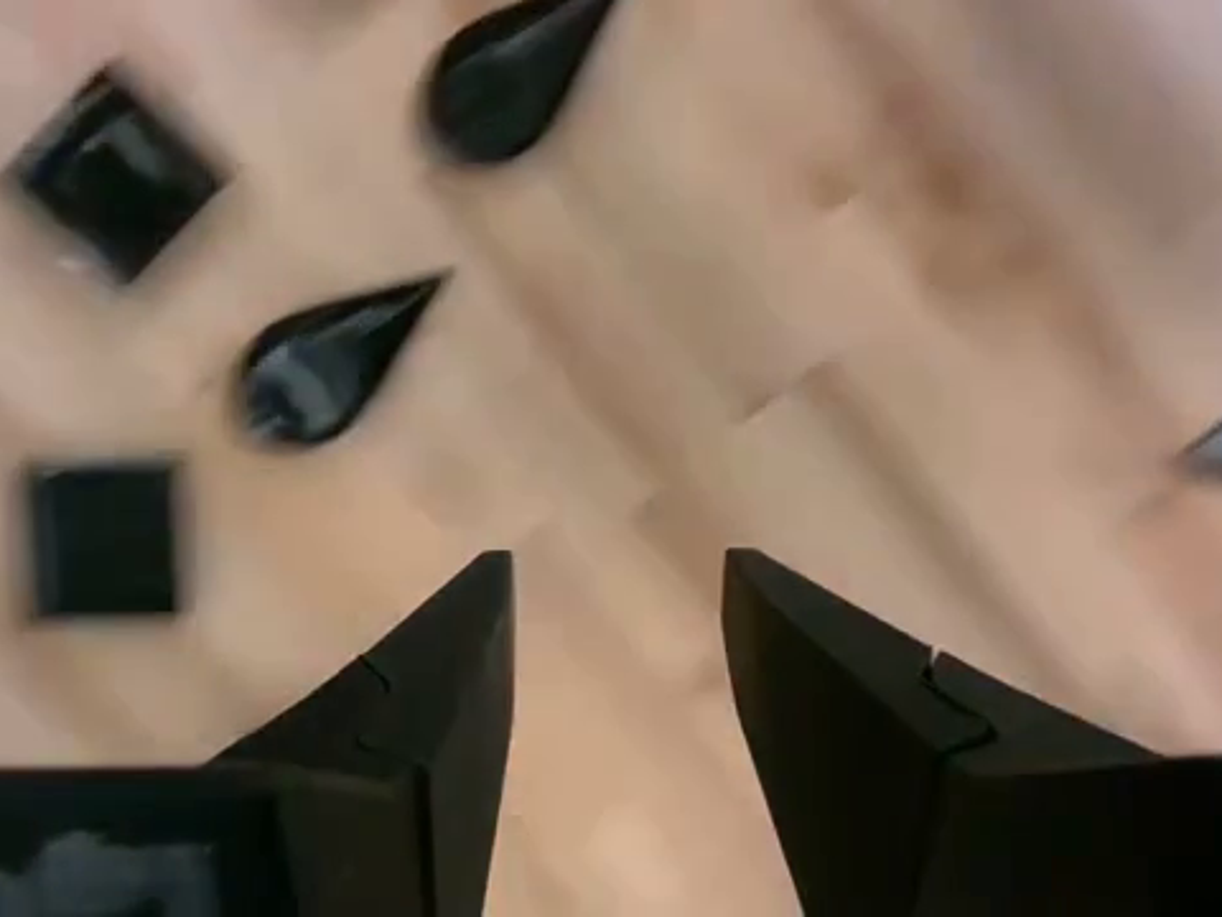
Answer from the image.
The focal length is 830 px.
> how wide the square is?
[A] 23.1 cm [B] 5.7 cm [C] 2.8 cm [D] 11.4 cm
[B] 5.7 cm
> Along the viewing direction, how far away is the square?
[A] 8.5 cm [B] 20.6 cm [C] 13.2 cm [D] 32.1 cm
[D] 32.1 cm
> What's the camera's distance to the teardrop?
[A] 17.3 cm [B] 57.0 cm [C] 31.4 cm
[C] 31.4 cm
